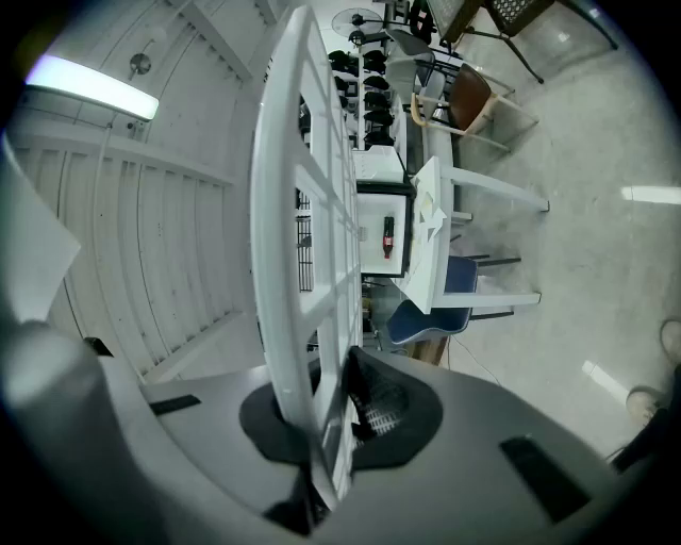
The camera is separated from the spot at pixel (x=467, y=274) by 0.698 m.
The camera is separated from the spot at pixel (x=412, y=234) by 0.697 m.
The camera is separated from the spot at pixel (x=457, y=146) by 1.160 m.
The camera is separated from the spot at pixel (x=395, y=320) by 1.012 m.
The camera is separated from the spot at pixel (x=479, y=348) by 0.997 m.
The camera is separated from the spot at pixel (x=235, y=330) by 2.115 m.
